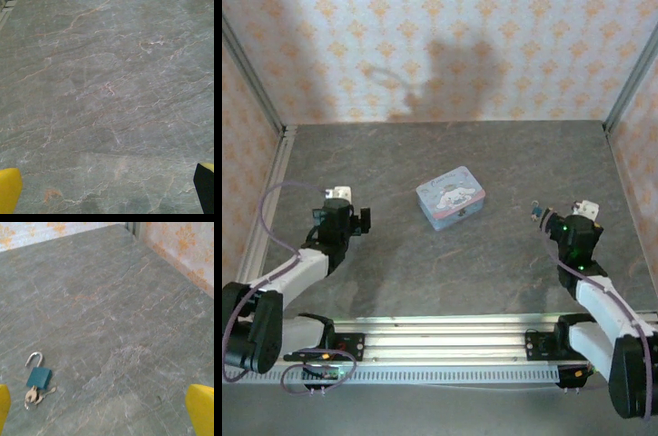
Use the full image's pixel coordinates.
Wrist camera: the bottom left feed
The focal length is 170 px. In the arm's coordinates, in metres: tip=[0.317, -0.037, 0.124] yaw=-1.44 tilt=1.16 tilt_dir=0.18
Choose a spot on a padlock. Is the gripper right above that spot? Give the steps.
Padlock: at (38, 377)
Where the gripper would land: (108, 431)
Error right in the image ≈ -0.082 m
Error up in the image ≈ 0.056 m
Image right, in the arm's axes = (cos(yaw), sin(yaw)) = (cos(-1.44), sin(-1.44)) = (0.130, -0.991)
Image up, in the arm's axes = (-sin(yaw), cos(yaw)) = (0.991, 0.130)
Move = error right * image right + error up * image up = -0.082 * (0.130, -0.991) + 0.056 * (0.991, 0.130) = (0.045, 0.089) m
Goal = tip + move = (0.317, -0.037) + (0.045, 0.089) = (0.362, 0.052) m
Distance to move = sqrt(0.045^2 + 0.089^2) = 0.100 m
Lined up (within 0.02 m)? 0.100 >= 0.02, so no
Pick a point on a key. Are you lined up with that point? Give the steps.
Key: at (33, 395)
Where the gripper would land: (108, 431)
Error right in the image ≈ -0.086 m
Error up in the image ≈ 0.037 m
Image right, in the arm's axes = (cos(yaw), sin(yaw)) = (cos(-1.44), sin(-1.44)) = (0.130, -0.991)
Image up, in the arm's axes = (-sin(yaw), cos(yaw)) = (0.991, 0.130)
Move = error right * image right + error up * image up = -0.086 * (0.130, -0.991) + 0.037 * (0.991, 0.130) = (0.025, 0.090) m
Goal = tip + move = (0.317, -0.037) + (0.025, 0.090) = (0.342, 0.053) m
Distance to move = sqrt(0.025^2 + 0.090^2) = 0.093 m
Lined up (within 0.02 m)? 0.093 >= 0.02, so no
